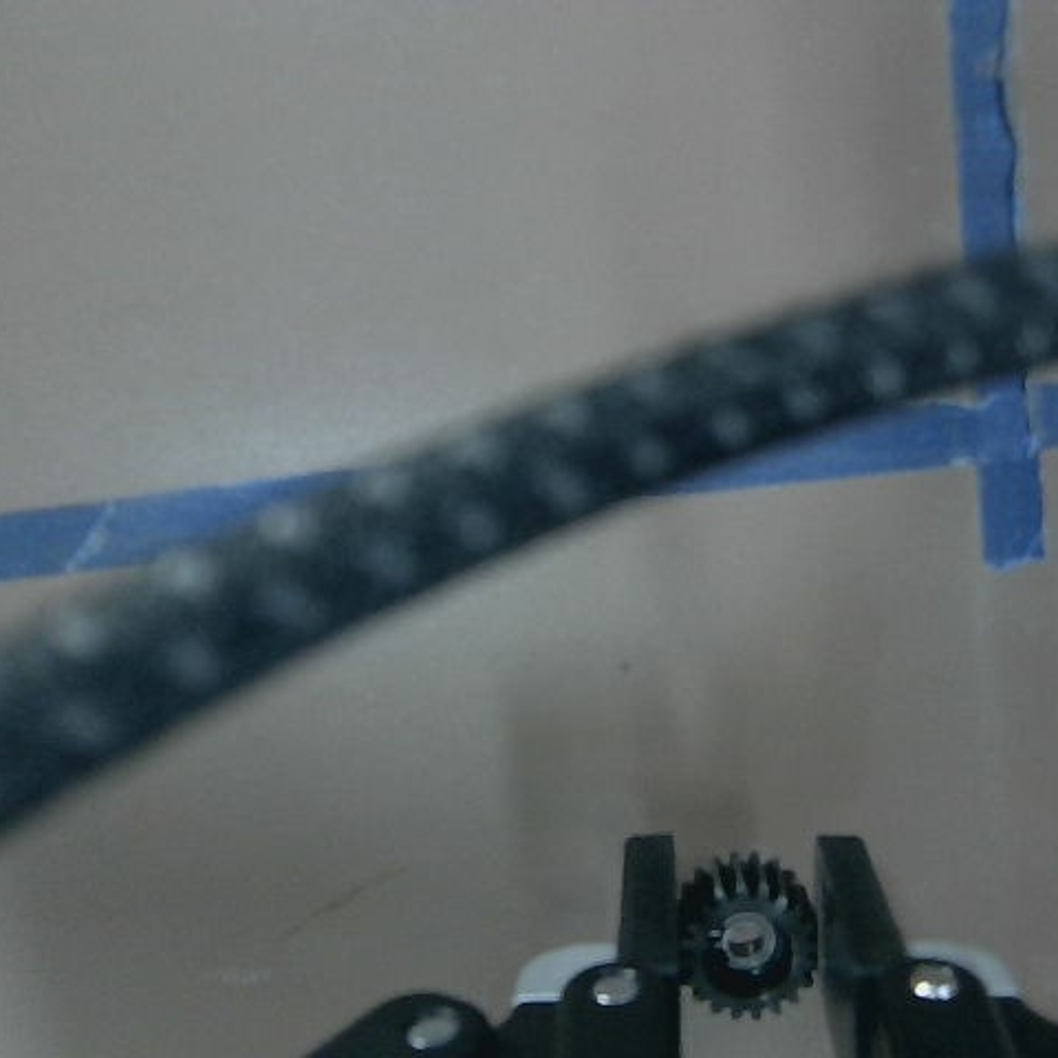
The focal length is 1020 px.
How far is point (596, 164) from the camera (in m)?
0.150
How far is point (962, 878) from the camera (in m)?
0.168
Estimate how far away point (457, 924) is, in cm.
16.5
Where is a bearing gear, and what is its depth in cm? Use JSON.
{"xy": [743, 909], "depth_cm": 13.8}
